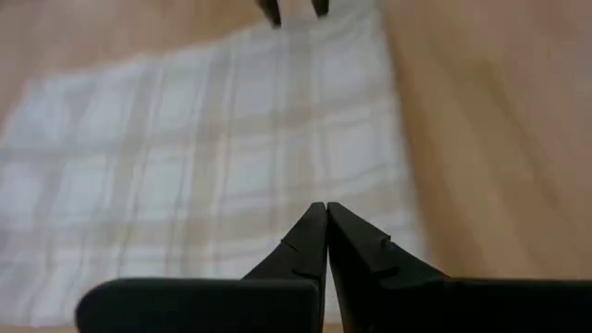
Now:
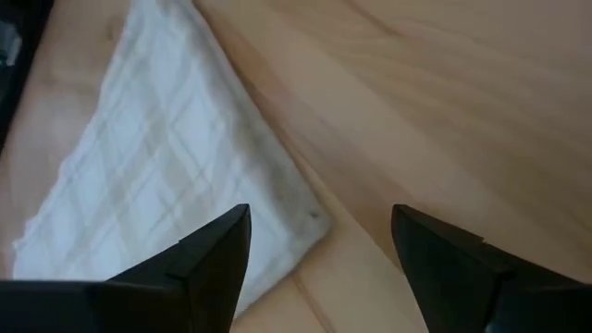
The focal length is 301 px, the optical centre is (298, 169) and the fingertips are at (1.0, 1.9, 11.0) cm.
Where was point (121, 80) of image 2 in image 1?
[272, 42]
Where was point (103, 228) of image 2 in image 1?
[169, 151]
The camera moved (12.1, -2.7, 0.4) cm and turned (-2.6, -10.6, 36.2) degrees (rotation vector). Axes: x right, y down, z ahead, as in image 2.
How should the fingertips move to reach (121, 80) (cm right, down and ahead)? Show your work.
In image 1: (272, 42)
Lens distortion: small
With the camera's turn undone = (272, 42) rotated by (2.6, 10.6, -36.2) degrees = (250, 53)
Disparity in x = 250 − 121 = 129 px
Pixels from centre = 250 − 298 = -48 px
Depth = (focal length × move right − pixels from centre × move ahead) ÷ disparity = (301 × 12.1 − (-48) × 0.4) ÷ 129 = (3642.1 − (-19.2)) ÷ 129 = 3661.3 ÷ 129 = 28.4 cm
Right of the camera ≈ -16.9 cm
Down from the camera ≈ -8.6 cm
Offset = (right, down, depth) − fingertips = (-16.9, -8.6, 28.4) − (1.0, 1.9, 11.0) = (-17.9, -10.5, 17.4) cm
Between the fingers? no
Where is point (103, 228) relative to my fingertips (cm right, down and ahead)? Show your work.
In image 1: (169, 151)
Lens distortion: small
With the camera's turn undone = (169, 151) rotated by (2.6, 10.6, -36.2) degrees = (237, 198)
Disparity in x = 237 − 103 = 134 px
Pixels from centre = 237 − 298 = -61 px
Depth = (focal length × move right − pixels from centre × move ahead) ÷ disparity = (301 × 12.1 − (-61) × 0.4) ÷ 134 = (3642.1 − (-24.4)) ÷ 134 = 3666.5 ÷ 134 = 27.4 cm
Right of the camera ≈ -18.1 cm
Down from the camera ≈ 5.4 cm
Offset = (right, down, depth) − fingertips = (-18.1, 5.4, 27.4) − (1.0, 1.9, 11.0) = (-19.1, 3.5, 16.4) cm
Between the fingers? no
